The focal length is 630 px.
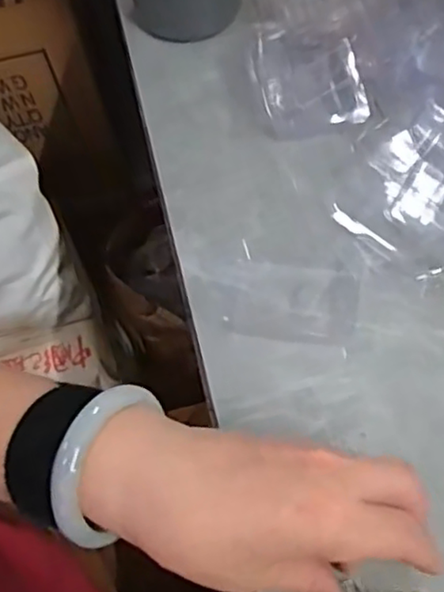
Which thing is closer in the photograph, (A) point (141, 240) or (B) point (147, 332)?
(B) point (147, 332)

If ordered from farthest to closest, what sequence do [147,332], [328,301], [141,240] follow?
[141,240]
[147,332]
[328,301]

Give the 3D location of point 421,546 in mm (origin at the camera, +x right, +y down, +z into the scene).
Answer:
(84, 105, 256)

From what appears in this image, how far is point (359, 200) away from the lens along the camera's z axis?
416 mm

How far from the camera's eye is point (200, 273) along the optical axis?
0.396m

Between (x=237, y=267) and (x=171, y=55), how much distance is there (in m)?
0.201

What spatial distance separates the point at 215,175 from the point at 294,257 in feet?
0.274

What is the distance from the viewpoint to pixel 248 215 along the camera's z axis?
0.416 m

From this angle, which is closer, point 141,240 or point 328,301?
point 328,301

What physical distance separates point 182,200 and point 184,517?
0.236m

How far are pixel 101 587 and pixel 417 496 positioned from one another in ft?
0.860

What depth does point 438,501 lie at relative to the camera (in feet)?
1.025

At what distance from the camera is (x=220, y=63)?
48.6 cm

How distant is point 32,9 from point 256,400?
1.551 ft

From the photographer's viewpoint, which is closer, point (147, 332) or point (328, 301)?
point (328, 301)

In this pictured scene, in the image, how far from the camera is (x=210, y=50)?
49.8cm

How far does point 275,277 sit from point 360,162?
10.7 centimetres

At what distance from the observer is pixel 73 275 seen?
2.303ft

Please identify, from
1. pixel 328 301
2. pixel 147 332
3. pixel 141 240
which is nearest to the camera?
pixel 328 301

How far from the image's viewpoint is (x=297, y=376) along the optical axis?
35.5 centimetres

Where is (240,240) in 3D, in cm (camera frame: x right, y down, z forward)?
(1.3, -3.5, 40.6)

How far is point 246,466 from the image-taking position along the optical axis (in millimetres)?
251

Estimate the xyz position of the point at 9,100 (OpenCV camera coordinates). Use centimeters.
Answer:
(-22.1, -20.6, 70.7)
